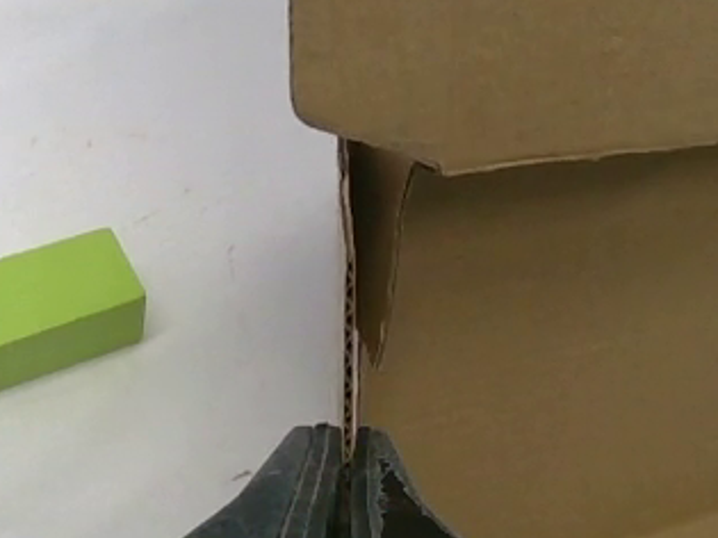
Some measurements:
Give the range difference of the spot at pixel (17, 137) relative to the spot at pixel (103, 386). Use cm. A rough figure will do. 4
the spot at pixel (466, 265) further than 9.1 cm from cam yes
Which is the more distant of the spot at pixel (445, 365) and the spot at pixel (83, 204)? spot at pixel (83, 204)
